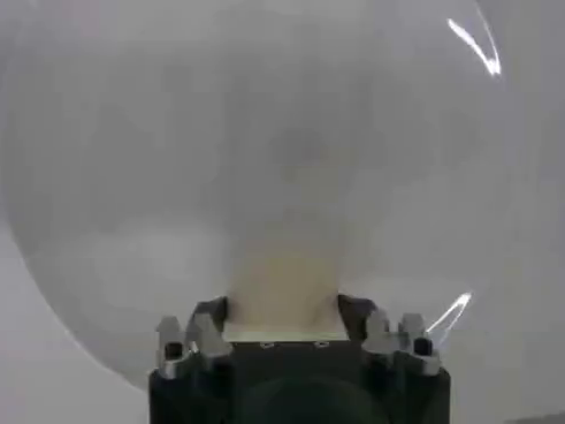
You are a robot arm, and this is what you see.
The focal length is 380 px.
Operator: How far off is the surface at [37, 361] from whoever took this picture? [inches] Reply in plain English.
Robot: The camera is 8.4 inches from the surface at [37, 361].
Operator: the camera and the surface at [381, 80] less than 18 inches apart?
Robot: Yes
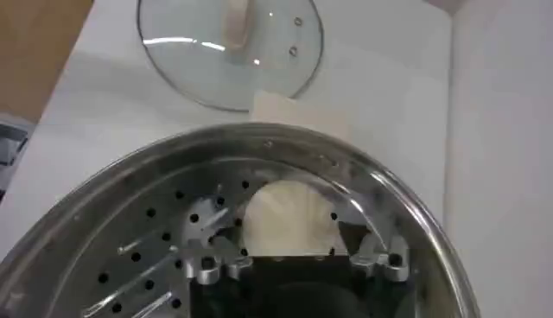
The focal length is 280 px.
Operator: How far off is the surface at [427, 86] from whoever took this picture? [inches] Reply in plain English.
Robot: The camera is 19.8 inches from the surface at [427, 86].
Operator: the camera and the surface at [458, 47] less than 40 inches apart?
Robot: Yes
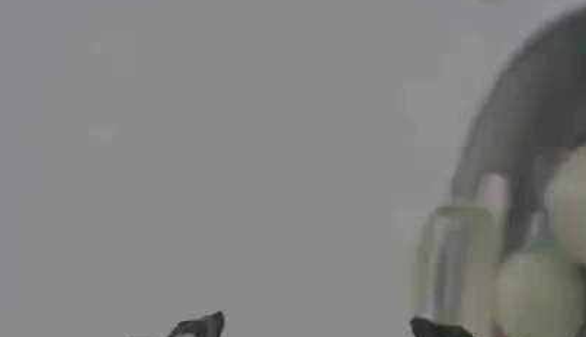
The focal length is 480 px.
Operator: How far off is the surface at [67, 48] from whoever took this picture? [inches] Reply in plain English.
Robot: The camera is 23.1 inches from the surface at [67, 48].
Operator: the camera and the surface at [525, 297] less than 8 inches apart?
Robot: No
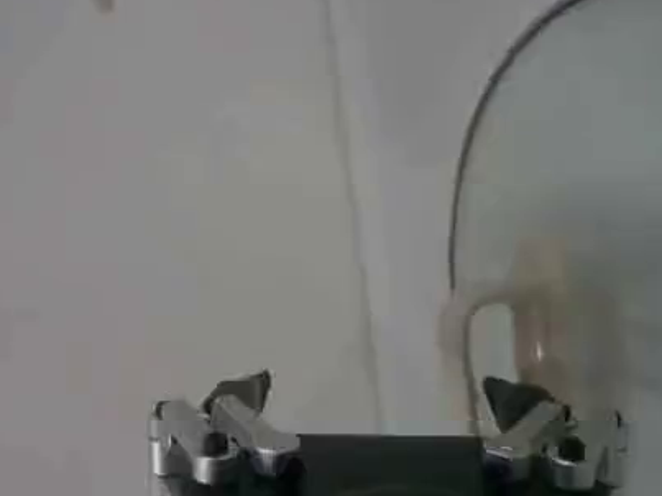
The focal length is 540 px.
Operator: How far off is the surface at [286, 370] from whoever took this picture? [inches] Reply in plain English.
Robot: The camera is 23.6 inches from the surface at [286, 370].
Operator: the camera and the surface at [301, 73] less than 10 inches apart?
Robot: No
